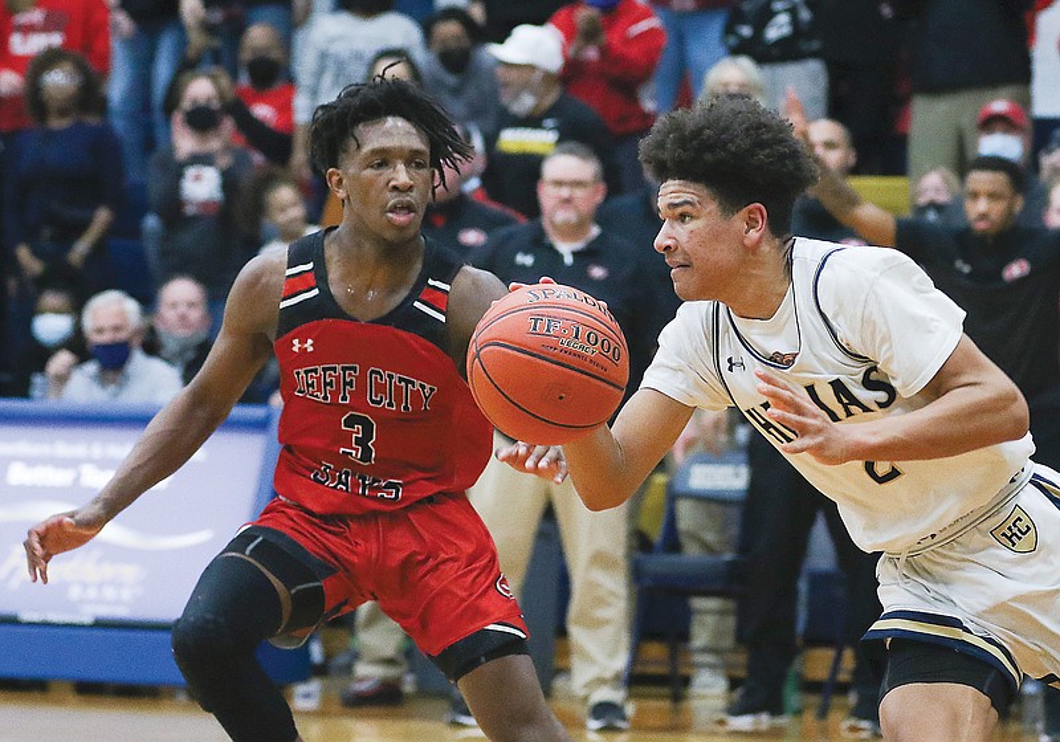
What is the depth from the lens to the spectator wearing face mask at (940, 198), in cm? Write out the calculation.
Edge pixels: (937, 167), (938, 222)
True size across the view ≈ 28.5 cm
Size in pixels = √((938 − 937)² + (222 − 167)²) = 55 px
Focal length ≈ 3110 px
Distance = focal length × true size / size in pixels = 3110 × 28.5 / 55 = 1611.5 cm
